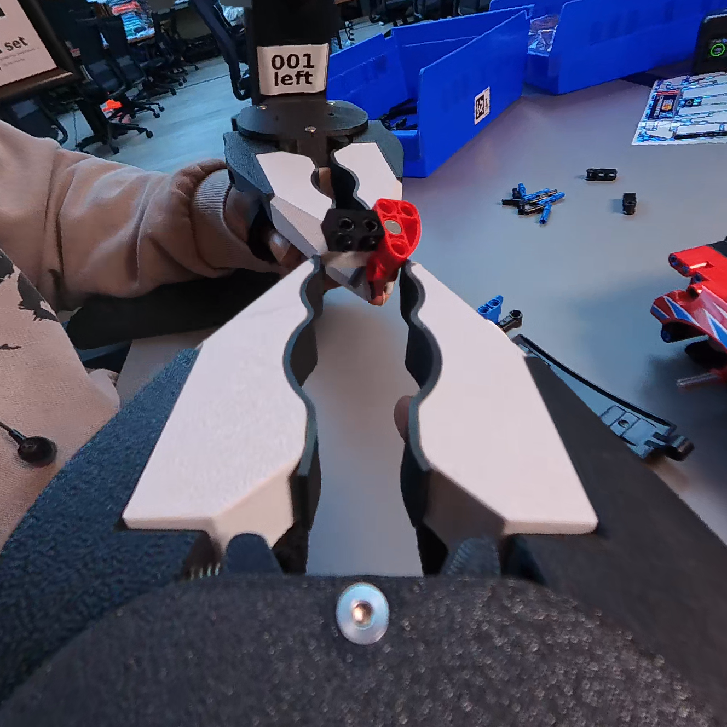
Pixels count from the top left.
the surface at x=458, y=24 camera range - 53.9 cm
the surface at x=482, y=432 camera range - 7.9 cm
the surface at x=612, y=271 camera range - 27.3 cm
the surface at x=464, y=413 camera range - 8.2 cm
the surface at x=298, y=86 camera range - 23.5 cm
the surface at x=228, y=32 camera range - 252.0 cm
